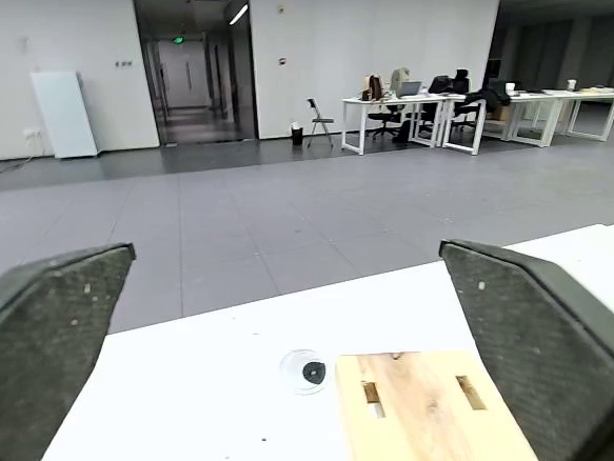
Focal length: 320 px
> Depth comparison between the surface at column 444, row 360 and the surface at column 580, row 262: which is farther? Tell me briefly.
The surface at column 580, row 262 is further away.
> which one is more distant the surface at column 417, row 301 or the surface at column 506, row 381
Tell me briefly.
My answer is the surface at column 417, row 301.
> Tell me by how much the surface at column 221, row 326 is farther from the camera than the surface at column 57, row 323. Give it in centimetres. Round it. Tell me briefly.
Around 33 centimeters, I think.
> Camera-to-surface at column 397, row 362 range? Give it in centimetres. Round it. Tell me briefly.
I'd estimate 32 centimeters.
